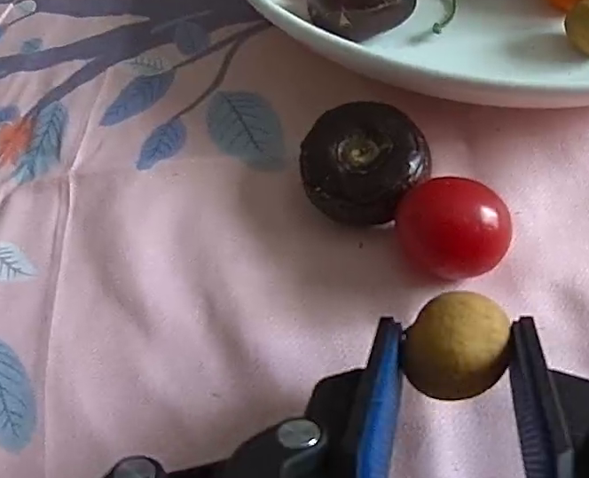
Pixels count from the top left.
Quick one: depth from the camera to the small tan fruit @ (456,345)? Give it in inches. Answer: Roughly 4 inches from the viewpoint.
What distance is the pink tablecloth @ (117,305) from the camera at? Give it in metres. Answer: 0.17 metres or so.
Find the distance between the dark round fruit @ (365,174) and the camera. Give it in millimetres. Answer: Depth: 157 millimetres.
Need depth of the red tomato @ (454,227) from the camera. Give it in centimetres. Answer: Maybe 14 centimetres.
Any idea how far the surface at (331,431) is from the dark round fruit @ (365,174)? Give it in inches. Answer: Roughly 3 inches.
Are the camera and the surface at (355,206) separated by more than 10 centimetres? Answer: Yes.
